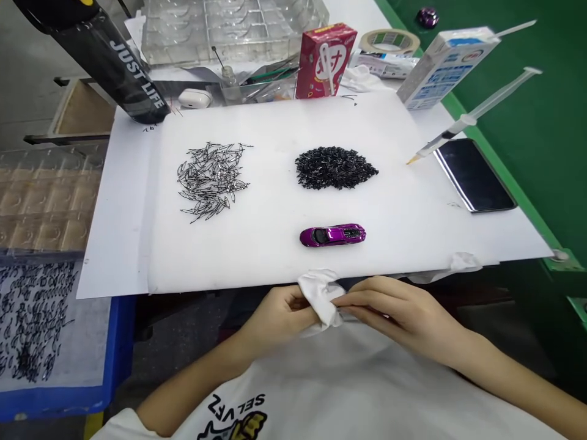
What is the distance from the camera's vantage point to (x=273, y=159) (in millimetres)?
288

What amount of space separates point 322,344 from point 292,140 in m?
0.390

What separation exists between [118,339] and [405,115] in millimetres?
699

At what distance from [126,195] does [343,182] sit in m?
0.326

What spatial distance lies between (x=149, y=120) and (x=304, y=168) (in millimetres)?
316

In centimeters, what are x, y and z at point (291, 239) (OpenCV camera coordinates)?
(-0.4, 3.2, 24.5)

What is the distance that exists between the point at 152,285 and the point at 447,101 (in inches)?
24.51

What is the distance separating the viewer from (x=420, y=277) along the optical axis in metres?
0.299

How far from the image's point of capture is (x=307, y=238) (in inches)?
9.35

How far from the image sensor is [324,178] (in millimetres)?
275

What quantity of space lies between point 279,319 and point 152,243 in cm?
19.6

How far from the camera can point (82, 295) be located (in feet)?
0.723

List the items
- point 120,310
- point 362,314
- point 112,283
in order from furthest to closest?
point 120,310 → point 112,283 → point 362,314

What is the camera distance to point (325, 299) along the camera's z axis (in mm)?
210

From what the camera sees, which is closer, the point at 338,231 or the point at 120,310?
the point at 338,231

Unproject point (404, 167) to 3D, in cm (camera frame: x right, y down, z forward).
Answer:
(15.5, -9.9, 30.0)

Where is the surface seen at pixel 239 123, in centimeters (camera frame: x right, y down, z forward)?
(-9.1, -21.3, 31.2)

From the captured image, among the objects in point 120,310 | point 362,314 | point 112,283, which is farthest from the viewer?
point 120,310

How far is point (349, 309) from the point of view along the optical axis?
0.661 ft

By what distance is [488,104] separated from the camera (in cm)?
21.8

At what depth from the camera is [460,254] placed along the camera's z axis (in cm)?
25.1
